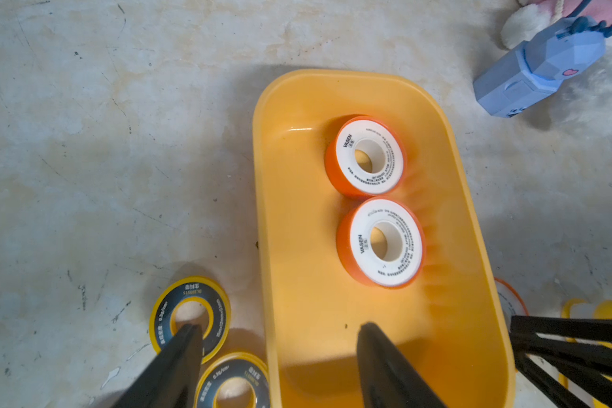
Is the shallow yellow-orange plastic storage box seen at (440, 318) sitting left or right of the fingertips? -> right
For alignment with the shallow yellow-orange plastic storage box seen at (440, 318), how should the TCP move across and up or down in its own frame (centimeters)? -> right: 12.5, then down: 10.0
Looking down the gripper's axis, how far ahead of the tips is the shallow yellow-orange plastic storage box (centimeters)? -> 8.3
